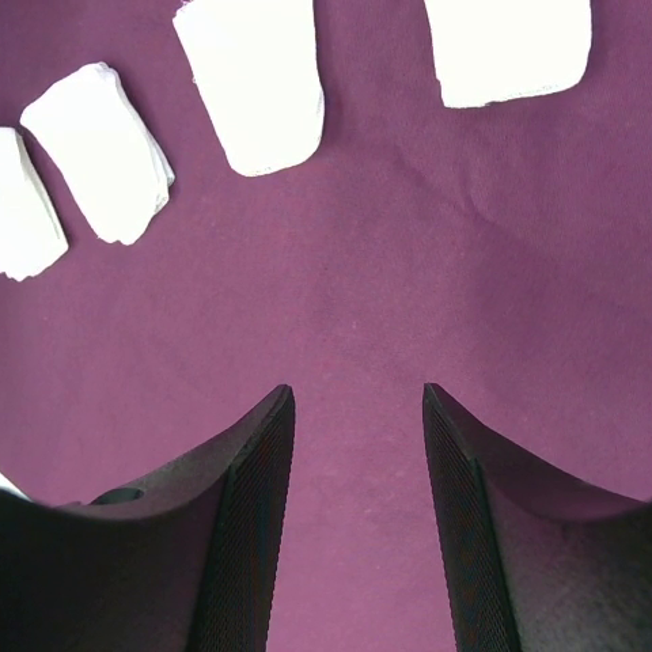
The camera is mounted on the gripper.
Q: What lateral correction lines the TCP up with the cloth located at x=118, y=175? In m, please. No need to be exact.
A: 0.11 m left, approximately.
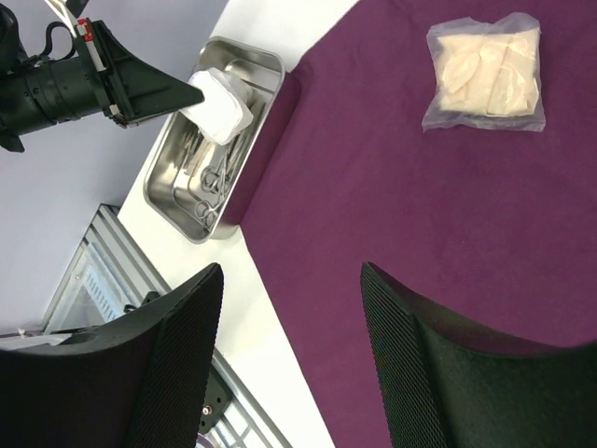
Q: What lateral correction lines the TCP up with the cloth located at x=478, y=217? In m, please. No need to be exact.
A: 0.16 m right, approximately.
